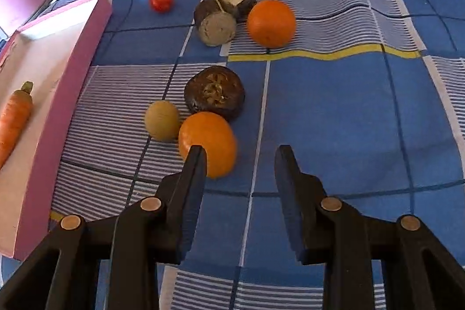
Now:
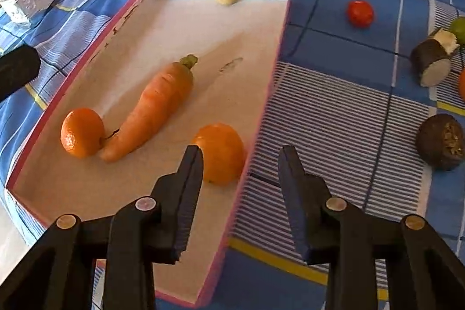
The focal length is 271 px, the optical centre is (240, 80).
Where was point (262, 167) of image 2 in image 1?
[70, 153]
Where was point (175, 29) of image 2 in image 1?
[32, 64]
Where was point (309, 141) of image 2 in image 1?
[101, 124]
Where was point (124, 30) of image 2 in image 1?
[1, 76]
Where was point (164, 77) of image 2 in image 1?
[8, 103]
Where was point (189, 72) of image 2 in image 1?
[28, 95]
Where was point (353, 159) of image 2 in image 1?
[133, 131]
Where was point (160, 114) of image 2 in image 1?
[12, 131]
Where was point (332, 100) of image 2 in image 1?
[123, 86]
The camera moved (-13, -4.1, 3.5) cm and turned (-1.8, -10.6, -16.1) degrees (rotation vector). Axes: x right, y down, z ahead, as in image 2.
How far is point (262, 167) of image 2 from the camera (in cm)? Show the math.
In image 1: (70, 153)
Lens distortion: too large to triangulate
Depth ≈ 17.7 cm
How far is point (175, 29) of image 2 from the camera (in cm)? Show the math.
In image 1: (32, 64)
Lens distortion: too large to triangulate
Depth ≈ 28.8 cm
